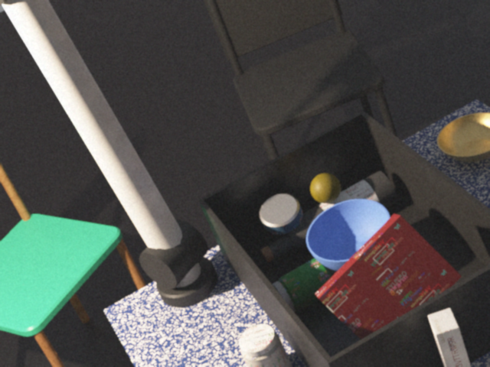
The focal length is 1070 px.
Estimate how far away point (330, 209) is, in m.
2.12
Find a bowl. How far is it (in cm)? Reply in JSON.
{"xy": [344, 230], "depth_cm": 213.3}
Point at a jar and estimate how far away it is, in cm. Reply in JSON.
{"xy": [263, 347], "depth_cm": 190.8}
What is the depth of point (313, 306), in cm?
208.9
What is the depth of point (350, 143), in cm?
228.6
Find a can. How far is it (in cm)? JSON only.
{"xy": [281, 214], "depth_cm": 218.4}
